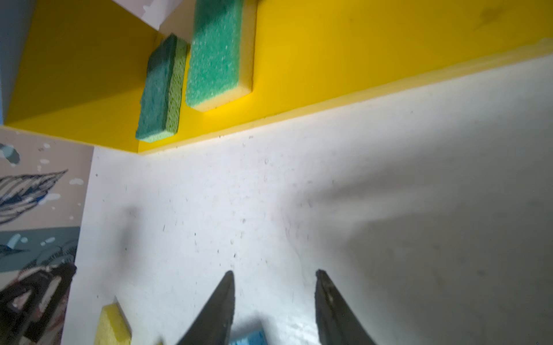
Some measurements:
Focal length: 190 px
Prompt: Can you tell how far the yellow underside at (338, 53) is from the camera?
A. 19 cm
B. 12 cm
C. 52 cm
D. 32 cm
Response: B. 12 cm

Prompt: How far in front of the tool tip does the lighter green foam sponge at (162, 95) sit along the gripper's pointing direction, ignoring sideways offset?
A. 9 cm
B. 17 cm
C. 2 cm
D. 5 cm
Response: B. 17 cm

Prompt: Gripper-frame vertical error to the yellow underside at (338, 53)?
A. up 9 cm
B. down 9 cm
Response: A. up 9 cm

Prompt: Using the camera on my hand, how far up or down is the lighter green foam sponge at (162, 95) from where I point?
A. down 6 cm
B. up 6 cm
Response: B. up 6 cm

Prompt: Is the lighter green foam sponge at (162, 95) to the gripper's left or to its right?
A. left
B. right
Response: A. left

